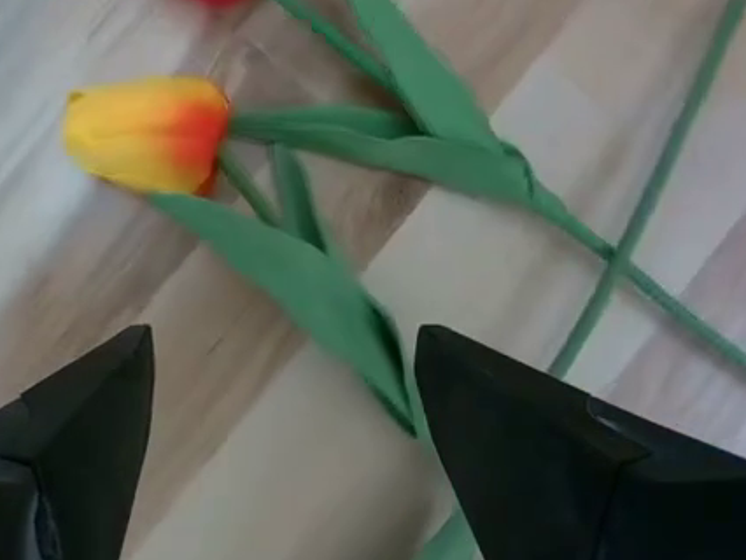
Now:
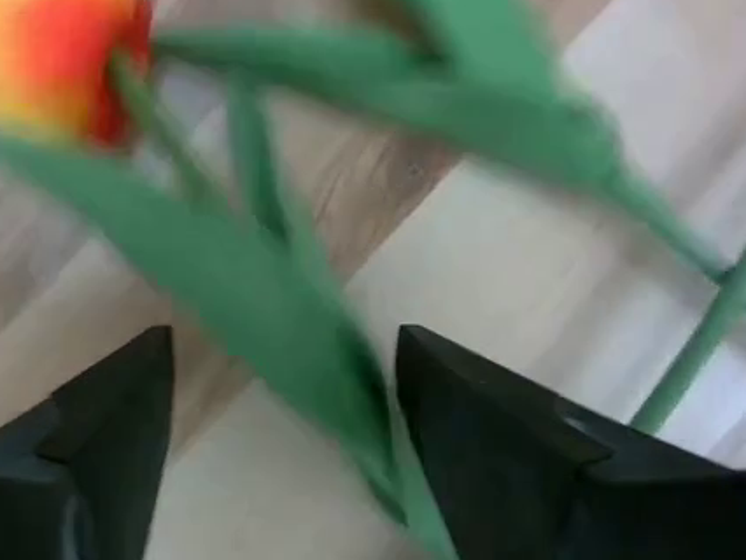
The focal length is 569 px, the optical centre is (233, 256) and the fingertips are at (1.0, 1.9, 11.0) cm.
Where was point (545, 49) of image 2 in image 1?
[478, 117]
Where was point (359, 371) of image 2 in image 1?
[379, 332]
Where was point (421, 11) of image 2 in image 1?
[398, 93]
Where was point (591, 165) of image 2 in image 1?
[518, 187]
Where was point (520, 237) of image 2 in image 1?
[473, 238]
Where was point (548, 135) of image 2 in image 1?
[491, 168]
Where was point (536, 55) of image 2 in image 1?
[478, 116]
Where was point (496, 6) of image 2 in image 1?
[445, 91]
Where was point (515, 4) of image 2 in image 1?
[460, 84]
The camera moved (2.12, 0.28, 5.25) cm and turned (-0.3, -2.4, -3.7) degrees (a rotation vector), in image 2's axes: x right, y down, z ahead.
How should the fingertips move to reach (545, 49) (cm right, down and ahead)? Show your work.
Match in image 1: (478, 117)
Lens distortion: small
Without the rotation = (478, 117) rotated by (0.3, 2.4, 3.7) degrees = (516, 128)
Disparity in y = 128 - 49 = 79 px
Pixels from centre = 128 - 256 = -128 px
Depth = (focal length · move down - pixels from centre · move ahead) / disparity = (569 · 0.28 - (-128) · 5.25) / 79 = (159.32 - (-672)) / 79 = 831.32 / 79 = 10.5 cm
Right of the camera = (x - centre x) · depth / focal length = (545 - 233) · 10.5 / 569 = 5.8 cm
Down from the camera = (y - centre y) · depth / focal length = (49 - 256) · 10.5 / 569 = -3.8 cm
Offset = (right, down, depth) - fingertips = (5.8, -3.8, 10.5) - (1.0, 1.9, 11.0) = (4.8, -5.7, -0.5) cm
Between the fingers? no
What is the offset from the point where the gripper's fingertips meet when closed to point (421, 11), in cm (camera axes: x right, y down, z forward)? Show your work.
Match in image 1: (398, 93)
Lens distortion: small
Without the rotation = (398, 93) rotated by (0.3, 2.4, 3.7) degrees = (435, 99)
Disparity in y = 99 - 11 = 88 px
Pixels from centre = 99 - 256 = -157 px
Depth = (focal length · move down - pixels from centre · move ahead) / disparity = (569 · 0.28 - (-157) · 5.25) / 88 = (159.32 - (-824.25)) / 88 = 983.57 / 88 = 11.2 cm
Right of the camera = (x - centre x) · depth / focal length = (421 - 233) · 11.2 / 569 = 3.7 cm
Down from the camera = (y - centre y) · depth / focal length = (11 - 256) · 11.2 / 569 = -4.8 cm
Offset = (right, down, depth) - fingertips = (3.7, -4.8, 11.2) - (1.0, 1.9, 11.0) = (2.7, -6.7, 0.2) cm
Between the fingers? no
